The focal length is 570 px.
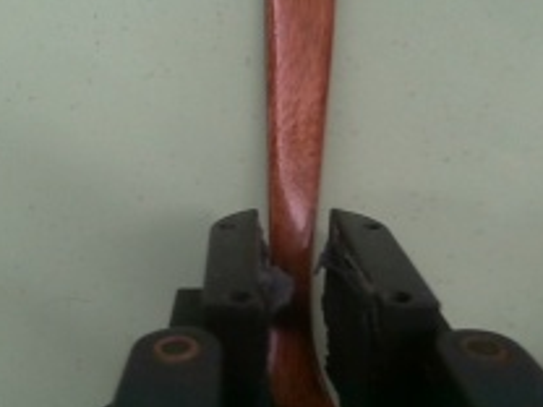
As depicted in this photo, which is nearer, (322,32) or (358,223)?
(358,223)

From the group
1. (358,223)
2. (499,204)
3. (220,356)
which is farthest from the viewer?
(499,204)

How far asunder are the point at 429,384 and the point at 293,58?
0.07 m

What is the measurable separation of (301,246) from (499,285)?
0.05 meters

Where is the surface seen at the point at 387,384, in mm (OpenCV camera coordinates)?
(15, 24, 73)

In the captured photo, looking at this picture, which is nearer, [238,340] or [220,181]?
[238,340]

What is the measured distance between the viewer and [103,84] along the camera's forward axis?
131 millimetres

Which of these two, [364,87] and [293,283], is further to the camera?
[364,87]

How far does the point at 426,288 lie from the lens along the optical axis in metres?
0.08

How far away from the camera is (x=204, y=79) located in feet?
0.42

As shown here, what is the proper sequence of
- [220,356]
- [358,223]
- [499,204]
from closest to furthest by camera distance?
[220,356] < [358,223] < [499,204]

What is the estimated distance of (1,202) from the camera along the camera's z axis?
132 mm

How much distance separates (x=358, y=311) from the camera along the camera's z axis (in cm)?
7.8

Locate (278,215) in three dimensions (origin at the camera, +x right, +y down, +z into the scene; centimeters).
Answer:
(0.1, 0.2, 10.5)

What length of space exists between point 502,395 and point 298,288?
4.2 centimetres

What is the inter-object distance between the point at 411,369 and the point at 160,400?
0.03m

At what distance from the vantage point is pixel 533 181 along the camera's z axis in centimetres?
12.1

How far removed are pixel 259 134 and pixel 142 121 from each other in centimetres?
2.7

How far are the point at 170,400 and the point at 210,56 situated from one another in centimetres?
8.9

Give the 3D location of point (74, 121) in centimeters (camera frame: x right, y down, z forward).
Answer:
(-4.6, -1.9, 13.1)

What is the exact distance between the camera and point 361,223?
93mm

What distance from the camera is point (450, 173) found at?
123 mm

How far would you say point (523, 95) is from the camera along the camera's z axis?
122mm
